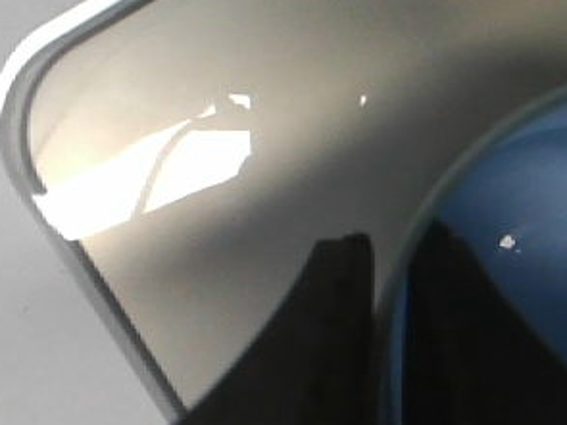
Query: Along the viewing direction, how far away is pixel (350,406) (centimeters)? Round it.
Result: About 9 cm.
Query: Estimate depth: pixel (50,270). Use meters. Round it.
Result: About 0.22 m.
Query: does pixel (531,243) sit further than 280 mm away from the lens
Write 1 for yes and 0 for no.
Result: 0
